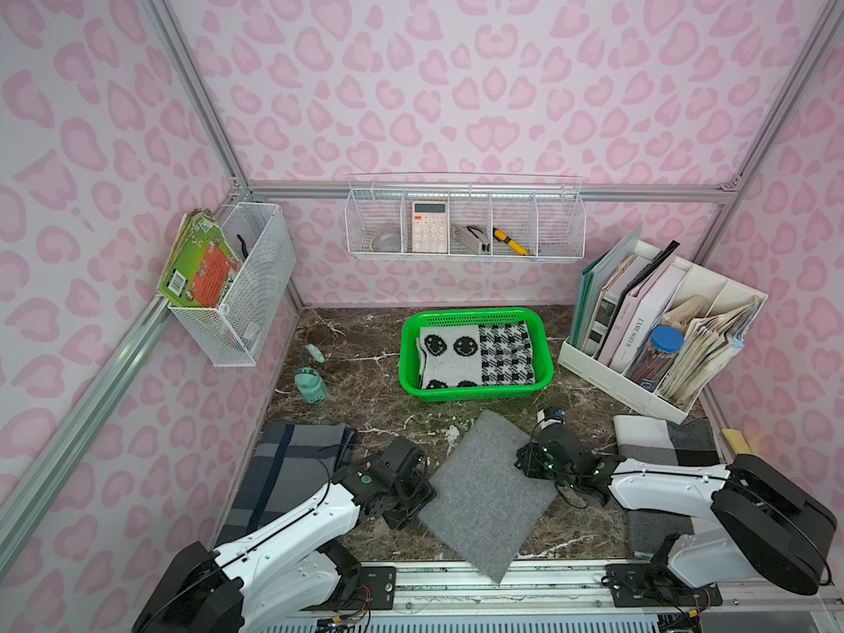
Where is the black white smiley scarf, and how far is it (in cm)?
(500, 353), 104.9 cm
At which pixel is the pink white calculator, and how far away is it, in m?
(426, 238), 0.970 m
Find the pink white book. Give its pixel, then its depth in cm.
(619, 349), 98.8 cm
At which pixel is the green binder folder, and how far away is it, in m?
(595, 277), 0.850 m
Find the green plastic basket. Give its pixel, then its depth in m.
(542, 351), 1.019 m
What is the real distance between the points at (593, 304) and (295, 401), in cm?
78.8
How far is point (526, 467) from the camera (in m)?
0.790
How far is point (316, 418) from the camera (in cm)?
99.1
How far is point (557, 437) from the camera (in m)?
0.690
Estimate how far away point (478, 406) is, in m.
1.004
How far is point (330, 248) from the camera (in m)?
1.124
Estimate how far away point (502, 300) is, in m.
1.264
